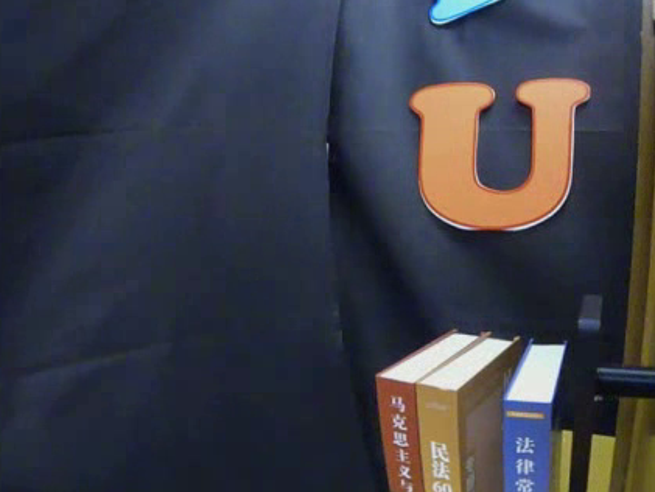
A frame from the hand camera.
1. Where along the depth axis is the spot at column 150, row 326, counting from the camera (cm)?
68.1 cm
2. The spot at column 357, row 321 or the spot at column 624, row 5: which one is nearer the camera?
The spot at column 624, row 5
3. Figure out whether the spot at column 403, row 394 or the spot at column 487, row 182 is nearer the camera.
The spot at column 403, row 394
4. depth from camera for the spot at column 500, row 304
Report lengths in cm.
82.8 cm
5. What's the length of the vector from the spot at column 487, row 182 to the spot at column 357, row 321 (cm)?
38.0 cm
